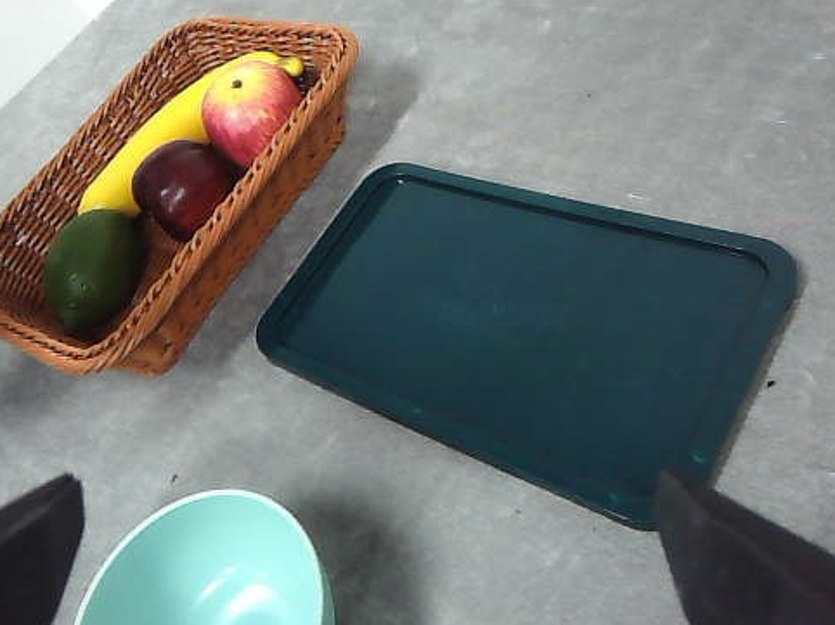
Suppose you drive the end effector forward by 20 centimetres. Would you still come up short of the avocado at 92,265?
Yes.
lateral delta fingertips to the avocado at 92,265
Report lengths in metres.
left 0.179
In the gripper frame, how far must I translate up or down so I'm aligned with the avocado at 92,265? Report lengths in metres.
down 0.085
